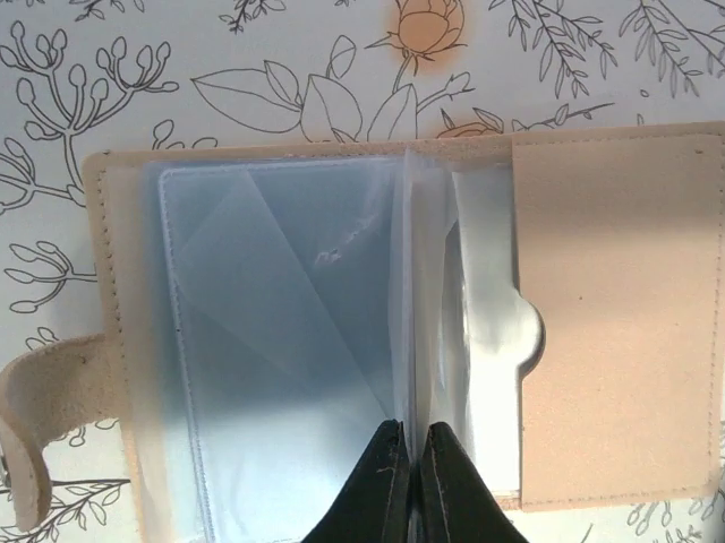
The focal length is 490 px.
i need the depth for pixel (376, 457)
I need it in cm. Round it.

7

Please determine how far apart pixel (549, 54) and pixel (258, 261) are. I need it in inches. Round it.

4

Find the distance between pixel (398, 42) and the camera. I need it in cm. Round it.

12

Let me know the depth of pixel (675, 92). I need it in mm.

133

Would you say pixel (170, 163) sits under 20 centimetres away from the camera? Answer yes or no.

Yes.

